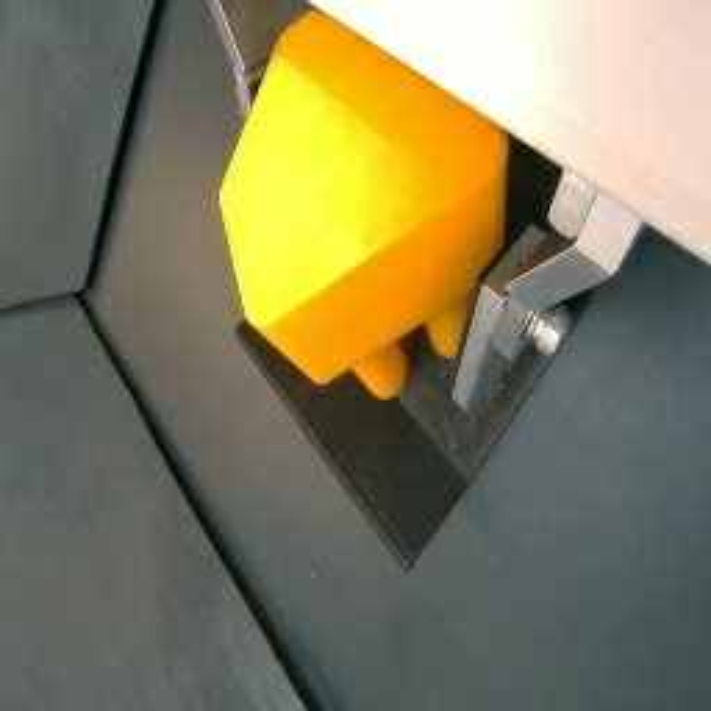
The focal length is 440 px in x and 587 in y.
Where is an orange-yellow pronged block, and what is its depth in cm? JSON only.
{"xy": [362, 201], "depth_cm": 9.5}
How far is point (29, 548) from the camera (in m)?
0.288
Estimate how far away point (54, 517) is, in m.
0.294
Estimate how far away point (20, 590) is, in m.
0.279
